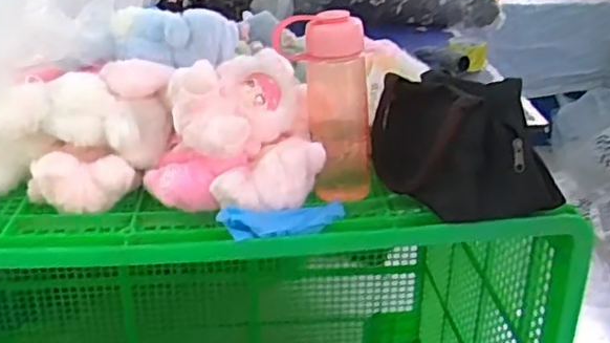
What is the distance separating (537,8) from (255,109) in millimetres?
1996

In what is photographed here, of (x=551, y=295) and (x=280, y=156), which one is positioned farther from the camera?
(x=551, y=295)

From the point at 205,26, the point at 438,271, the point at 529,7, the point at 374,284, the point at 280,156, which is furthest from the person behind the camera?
the point at 529,7

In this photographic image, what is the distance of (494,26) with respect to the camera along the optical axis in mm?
1986

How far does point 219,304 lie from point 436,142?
82.0cm

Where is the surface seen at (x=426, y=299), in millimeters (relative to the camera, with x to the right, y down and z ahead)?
(260, 275, 1440)

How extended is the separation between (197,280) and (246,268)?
0.108m

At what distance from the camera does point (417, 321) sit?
1464 millimetres

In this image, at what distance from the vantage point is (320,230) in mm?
736

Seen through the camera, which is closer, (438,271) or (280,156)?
(280,156)

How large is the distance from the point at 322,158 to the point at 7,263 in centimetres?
37.0

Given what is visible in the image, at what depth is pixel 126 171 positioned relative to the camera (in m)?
0.799

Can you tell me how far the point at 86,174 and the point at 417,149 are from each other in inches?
15.47

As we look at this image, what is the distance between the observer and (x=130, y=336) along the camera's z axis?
1405mm

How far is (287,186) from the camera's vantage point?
2.445ft

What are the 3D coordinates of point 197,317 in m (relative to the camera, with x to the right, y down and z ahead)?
(-0.232, 0.314, 1.441)

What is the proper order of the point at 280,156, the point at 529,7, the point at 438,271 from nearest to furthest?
1. the point at 280,156
2. the point at 438,271
3. the point at 529,7

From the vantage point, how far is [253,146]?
0.792 metres

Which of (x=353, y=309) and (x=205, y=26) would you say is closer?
(x=205, y=26)

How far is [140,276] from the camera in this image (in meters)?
1.369

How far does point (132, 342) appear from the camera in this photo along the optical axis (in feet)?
4.629

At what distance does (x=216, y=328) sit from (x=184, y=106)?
2.651 ft

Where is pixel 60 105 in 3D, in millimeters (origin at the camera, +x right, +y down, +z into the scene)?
(-290, -78, 788)
